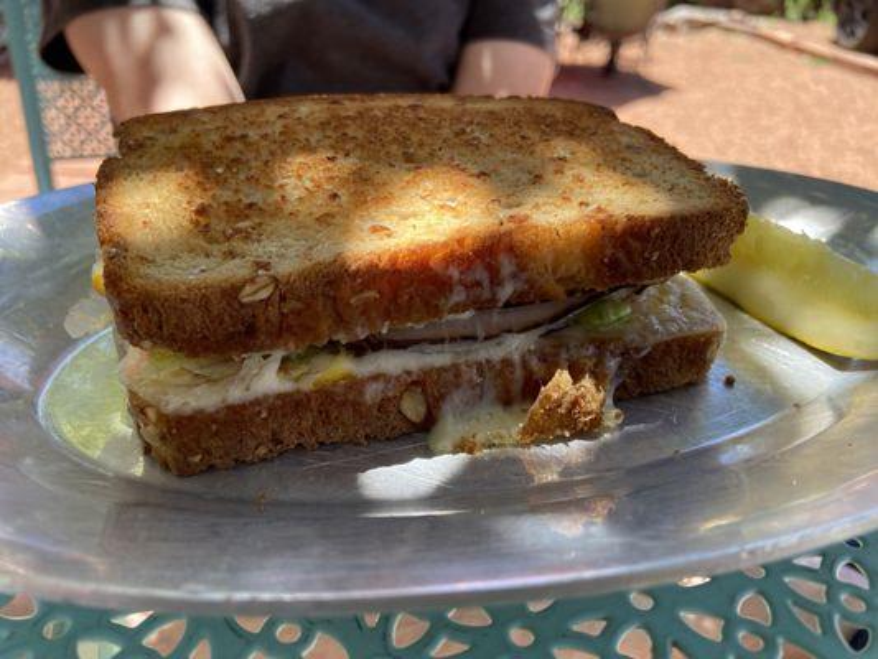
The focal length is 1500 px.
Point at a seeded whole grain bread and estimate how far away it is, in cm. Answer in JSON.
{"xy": [389, 214], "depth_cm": 29.5}
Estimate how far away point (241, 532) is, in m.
0.260
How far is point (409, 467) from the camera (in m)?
0.292
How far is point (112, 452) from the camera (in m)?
0.296
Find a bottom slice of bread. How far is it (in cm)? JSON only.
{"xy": [430, 391], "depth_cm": 30.1}
